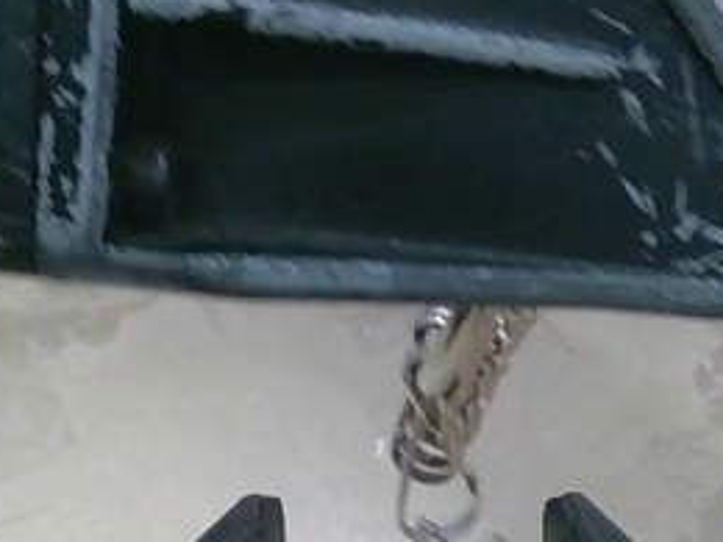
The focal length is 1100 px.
Determine whether the surface at 507,159 is positioned at a distance of less than 20 cm from the camera. Yes or no?

yes

How far from the camera would you say the surface at 296,237 is? Answer in a sentence.

The surface at 296,237 sits about 10.6 cm away.

Depth estimate for the surface at 510,1, please. Tell me briefly.

Approximately 10.4 cm.

What's the depth of the surface at 154,87 in this frame? Answer in a sentence.

It's about 10.2 cm away.

Compute the depth of the surface at 90,309 in camera coordinates. Answer in a sentence.

Its depth is about 45.9 cm.

If I drew a straight line from the surface at 90,309 to the surface at 154,87, how long would it be? Tell me briefly.

37.0 cm or so.

